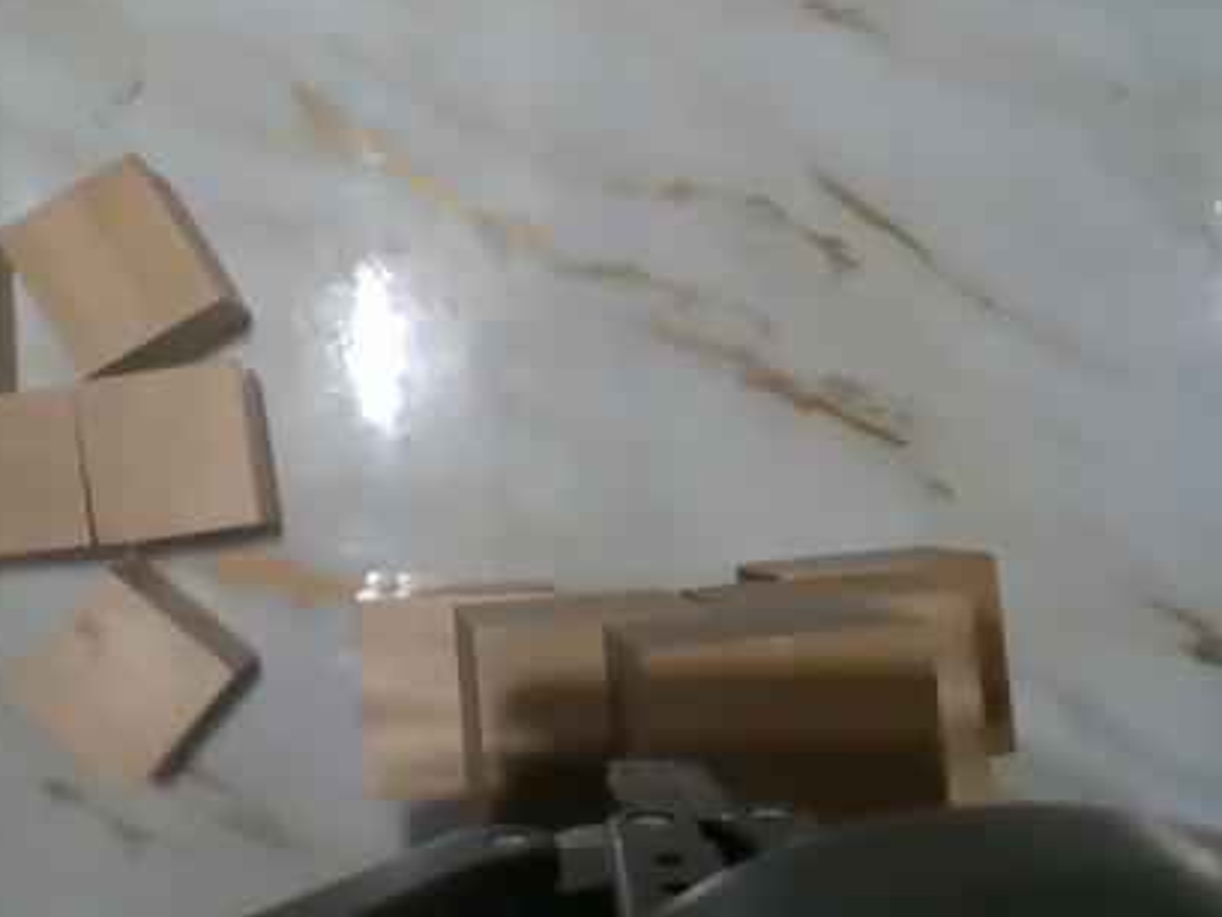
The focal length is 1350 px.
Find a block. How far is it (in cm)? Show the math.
Pixel: (115, 256)
Opposite edges: (50, 322), (199, 233)
Apparent size = sqrt((199 - 50)^2 + (322 - 233)^2) = 174 px
Actual size ≈ 5.1 cm
Depth = focal length * actual size / apparent size = 1350 * 5.1 / 174 = 39.6 cm
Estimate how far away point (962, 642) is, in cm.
37.5
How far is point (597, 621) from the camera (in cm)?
32.6
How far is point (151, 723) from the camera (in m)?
0.394
